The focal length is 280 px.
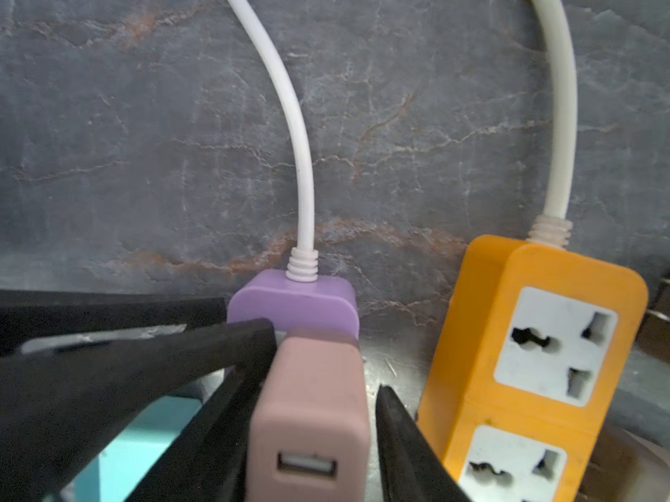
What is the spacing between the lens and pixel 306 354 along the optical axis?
8.1cm

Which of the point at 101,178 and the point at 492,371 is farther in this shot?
the point at 101,178

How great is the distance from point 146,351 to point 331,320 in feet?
0.185

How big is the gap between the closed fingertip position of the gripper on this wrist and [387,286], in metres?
0.057

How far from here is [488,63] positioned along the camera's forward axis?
12.2cm

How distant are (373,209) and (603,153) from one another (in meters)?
0.100

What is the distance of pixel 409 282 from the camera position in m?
0.133

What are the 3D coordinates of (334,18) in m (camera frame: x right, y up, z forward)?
(0.000, 0.095, 0.120)

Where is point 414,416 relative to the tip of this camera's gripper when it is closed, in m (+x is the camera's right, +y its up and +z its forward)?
(0.044, -0.027, 0.044)

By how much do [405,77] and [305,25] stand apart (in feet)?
0.160

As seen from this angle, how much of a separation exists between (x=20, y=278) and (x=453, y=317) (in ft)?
0.689

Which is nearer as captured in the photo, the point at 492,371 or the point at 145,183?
the point at 492,371

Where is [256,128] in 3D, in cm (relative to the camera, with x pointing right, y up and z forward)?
(-3.6, 5.2, 12.5)

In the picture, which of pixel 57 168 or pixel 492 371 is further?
pixel 57 168

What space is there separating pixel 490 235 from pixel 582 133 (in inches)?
2.20

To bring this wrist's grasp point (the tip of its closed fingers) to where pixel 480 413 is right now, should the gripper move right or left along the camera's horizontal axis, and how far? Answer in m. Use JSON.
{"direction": "right", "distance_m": 0.058}

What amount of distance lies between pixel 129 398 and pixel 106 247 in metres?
0.101

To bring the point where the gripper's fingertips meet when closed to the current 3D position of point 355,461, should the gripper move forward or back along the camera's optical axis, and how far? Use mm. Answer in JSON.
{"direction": "back", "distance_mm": 38}

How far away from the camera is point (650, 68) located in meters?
0.122

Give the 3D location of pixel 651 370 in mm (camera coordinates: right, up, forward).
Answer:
(142, -51, 136)

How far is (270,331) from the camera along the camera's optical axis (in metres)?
0.100

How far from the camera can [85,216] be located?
130 millimetres

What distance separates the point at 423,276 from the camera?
0.132m

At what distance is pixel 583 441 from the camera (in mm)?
107

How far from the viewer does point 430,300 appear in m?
0.133
